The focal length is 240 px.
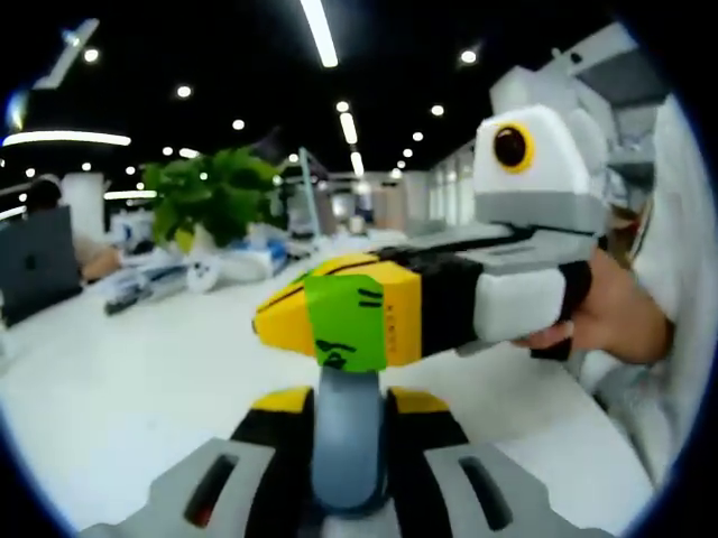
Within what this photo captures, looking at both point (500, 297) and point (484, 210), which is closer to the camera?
point (500, 297)

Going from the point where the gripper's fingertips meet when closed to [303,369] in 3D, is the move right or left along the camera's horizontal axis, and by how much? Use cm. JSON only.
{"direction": "left", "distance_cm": 3.6}

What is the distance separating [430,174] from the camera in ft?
18.605

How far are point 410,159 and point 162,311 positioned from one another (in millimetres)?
6171

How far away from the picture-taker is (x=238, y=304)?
0.285 metres

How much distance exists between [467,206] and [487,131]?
5421mm

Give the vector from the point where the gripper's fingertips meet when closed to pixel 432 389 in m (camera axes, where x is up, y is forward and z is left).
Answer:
(-0.020, 0.009, -0.050)

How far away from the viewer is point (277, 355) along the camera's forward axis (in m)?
0.175

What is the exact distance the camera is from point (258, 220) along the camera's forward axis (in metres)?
0.422

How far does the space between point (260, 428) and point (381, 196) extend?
20.902ft

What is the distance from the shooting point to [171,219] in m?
0.351

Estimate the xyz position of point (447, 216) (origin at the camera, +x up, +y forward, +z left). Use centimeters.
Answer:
(147.6, 537.6, -219.5)

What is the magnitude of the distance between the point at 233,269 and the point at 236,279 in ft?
0.058

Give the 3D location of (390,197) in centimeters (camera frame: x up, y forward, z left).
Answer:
(209.2, 597.5, -90.0)

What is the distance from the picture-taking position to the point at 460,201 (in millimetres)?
4895

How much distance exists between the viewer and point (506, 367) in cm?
14.3

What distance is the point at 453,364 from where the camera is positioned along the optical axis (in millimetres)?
157

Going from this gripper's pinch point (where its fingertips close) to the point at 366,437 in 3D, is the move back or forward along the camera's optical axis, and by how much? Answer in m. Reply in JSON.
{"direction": "back", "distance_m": 0.064}

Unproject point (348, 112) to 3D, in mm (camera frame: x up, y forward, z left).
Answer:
(2866, 3429, 143)

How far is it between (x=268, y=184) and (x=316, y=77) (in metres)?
3.250

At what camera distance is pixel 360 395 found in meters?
0.067

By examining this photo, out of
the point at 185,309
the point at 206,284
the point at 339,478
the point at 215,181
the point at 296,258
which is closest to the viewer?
the point at 339,478

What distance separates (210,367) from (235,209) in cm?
29.7

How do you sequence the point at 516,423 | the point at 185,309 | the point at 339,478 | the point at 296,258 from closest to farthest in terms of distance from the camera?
the point at 339,478
the point at 516,423
the point at 185,309
the point at 296,258

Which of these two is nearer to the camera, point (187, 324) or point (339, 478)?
point (339, 478)

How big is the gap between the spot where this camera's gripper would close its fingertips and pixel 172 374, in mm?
143

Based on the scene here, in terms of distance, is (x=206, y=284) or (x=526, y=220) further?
(x=206, y=284)
